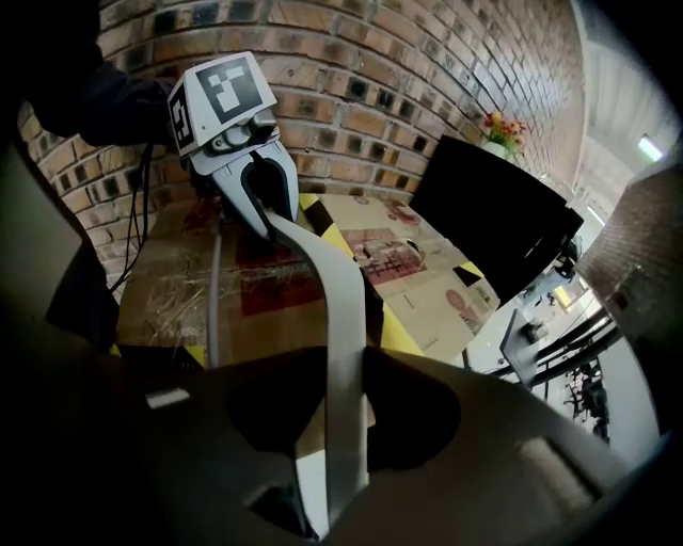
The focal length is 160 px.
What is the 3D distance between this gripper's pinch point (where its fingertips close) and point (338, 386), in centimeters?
2.8

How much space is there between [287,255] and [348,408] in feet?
0.60

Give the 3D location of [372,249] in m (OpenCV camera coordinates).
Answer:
(0.047, -0.032, 0.269)

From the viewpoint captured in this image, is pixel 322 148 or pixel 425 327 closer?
pixel 425 327

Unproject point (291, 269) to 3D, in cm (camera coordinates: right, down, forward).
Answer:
(-6.7, 0.2, 19.8)

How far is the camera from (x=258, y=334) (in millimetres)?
136

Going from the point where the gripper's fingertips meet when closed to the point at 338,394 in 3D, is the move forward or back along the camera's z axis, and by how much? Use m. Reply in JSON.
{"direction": "back", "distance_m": 0.021}

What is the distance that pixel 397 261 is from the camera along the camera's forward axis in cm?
26.2

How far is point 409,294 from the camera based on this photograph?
21.9cm

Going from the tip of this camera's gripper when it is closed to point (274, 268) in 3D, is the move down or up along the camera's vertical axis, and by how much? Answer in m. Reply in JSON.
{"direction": "up", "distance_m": 0.053}

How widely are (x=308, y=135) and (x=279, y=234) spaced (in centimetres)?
25.3

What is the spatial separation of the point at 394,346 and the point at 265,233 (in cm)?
18.6

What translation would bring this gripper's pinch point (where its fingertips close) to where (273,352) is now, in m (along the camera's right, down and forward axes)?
(-0.058, 0.024, 0.023)

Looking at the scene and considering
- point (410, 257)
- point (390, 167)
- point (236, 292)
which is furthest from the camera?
point (390, 167)

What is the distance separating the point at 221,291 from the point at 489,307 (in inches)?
16.59

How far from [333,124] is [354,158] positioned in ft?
0.31

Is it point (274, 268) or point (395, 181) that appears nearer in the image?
point (274, 268)

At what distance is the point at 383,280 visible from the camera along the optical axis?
225 mm

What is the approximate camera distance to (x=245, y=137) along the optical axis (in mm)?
122

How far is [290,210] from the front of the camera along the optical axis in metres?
0.19

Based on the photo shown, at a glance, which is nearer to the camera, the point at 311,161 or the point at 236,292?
the point at 236,292

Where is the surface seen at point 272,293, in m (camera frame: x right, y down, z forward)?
(-0.080, 0.029, 0.168)

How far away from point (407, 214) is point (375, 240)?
0.599ft

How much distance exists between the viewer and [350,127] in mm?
280

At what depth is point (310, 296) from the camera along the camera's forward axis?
0.588 ft

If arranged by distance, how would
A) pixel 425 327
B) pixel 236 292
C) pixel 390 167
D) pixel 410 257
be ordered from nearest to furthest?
pixel 236 292 < pixel 425 327 < pixel 410 257 < pixel 390 167

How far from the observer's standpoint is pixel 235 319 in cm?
13.7
